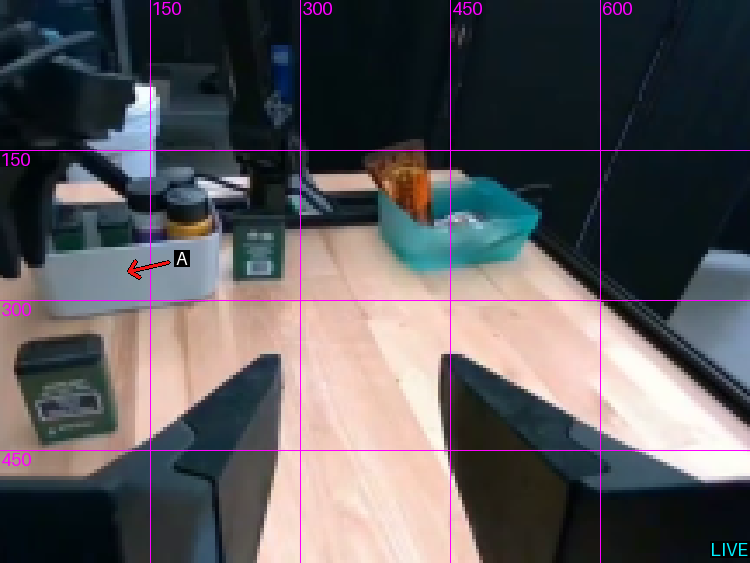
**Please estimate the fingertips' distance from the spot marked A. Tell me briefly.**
approx 17.2 inches

